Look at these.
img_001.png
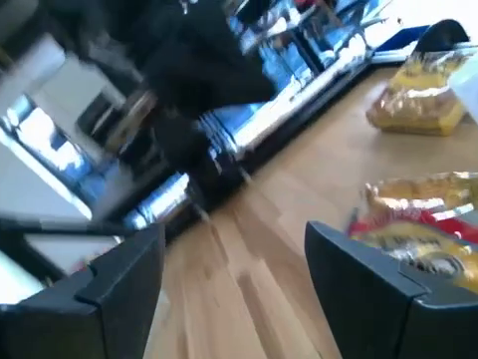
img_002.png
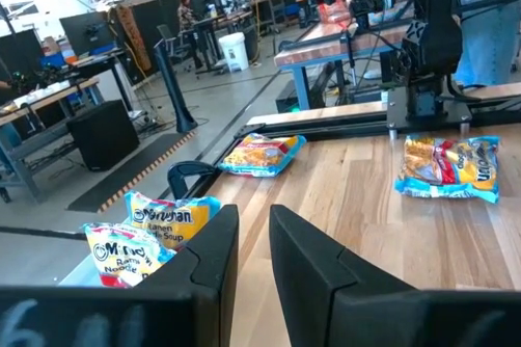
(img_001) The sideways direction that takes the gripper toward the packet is right.
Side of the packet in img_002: right.
